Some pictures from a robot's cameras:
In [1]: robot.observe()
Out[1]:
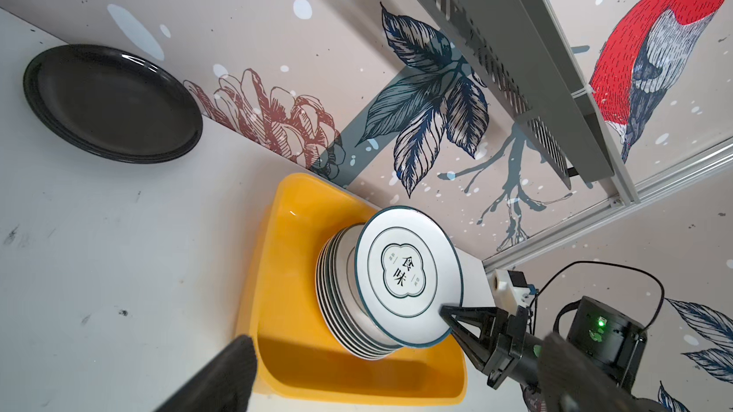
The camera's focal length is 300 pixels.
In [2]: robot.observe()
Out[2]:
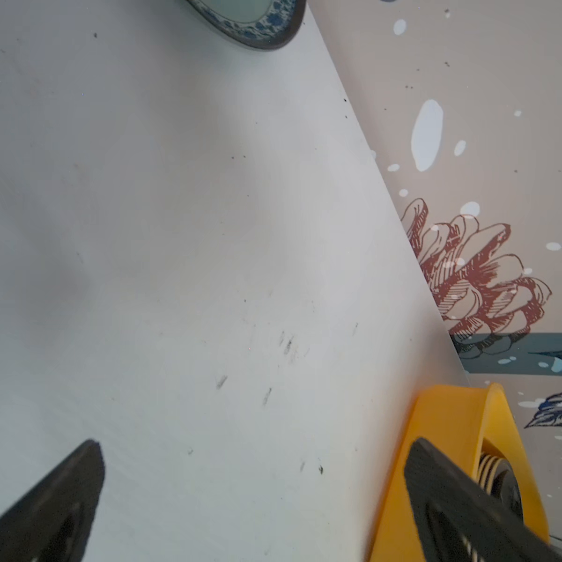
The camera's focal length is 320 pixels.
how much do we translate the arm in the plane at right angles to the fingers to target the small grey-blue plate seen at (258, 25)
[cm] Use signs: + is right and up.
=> 0.7, 13.4
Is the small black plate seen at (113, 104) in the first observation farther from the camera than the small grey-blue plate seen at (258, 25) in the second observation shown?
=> yes
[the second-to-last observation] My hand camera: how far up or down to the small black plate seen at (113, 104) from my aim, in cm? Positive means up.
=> 0.8
